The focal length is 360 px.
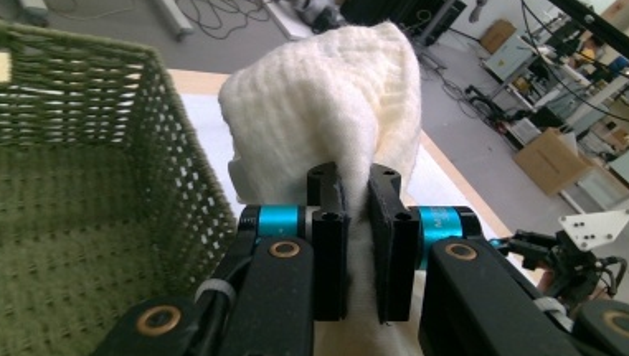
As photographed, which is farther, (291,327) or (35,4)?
(35,4)

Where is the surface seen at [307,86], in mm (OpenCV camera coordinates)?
(-2, -31, 120)

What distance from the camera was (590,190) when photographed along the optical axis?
3552 millimetres

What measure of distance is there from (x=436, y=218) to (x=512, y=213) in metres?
2.566

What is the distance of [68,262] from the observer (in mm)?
260

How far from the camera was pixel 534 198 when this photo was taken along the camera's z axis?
2.684m

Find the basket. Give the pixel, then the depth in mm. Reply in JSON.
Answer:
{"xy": [65, 193], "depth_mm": 292}

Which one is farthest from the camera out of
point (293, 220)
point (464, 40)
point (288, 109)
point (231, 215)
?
point (464, 40)

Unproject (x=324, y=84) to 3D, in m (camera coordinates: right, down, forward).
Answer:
(0.003, -0.031, 0.117)

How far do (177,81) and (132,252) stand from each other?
0.271m

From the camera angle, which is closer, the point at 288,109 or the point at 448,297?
the point at 448,297

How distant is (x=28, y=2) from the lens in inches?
49.22

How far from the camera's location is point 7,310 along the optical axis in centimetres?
22.5

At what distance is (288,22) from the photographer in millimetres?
2412

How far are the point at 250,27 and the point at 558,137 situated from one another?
7.986 feet

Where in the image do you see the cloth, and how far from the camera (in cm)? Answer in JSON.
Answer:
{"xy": [329, 109], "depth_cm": 11.3}

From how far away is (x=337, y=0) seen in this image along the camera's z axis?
2.845 m

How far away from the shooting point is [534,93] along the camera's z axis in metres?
3.887

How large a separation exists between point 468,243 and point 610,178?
177.97 inches
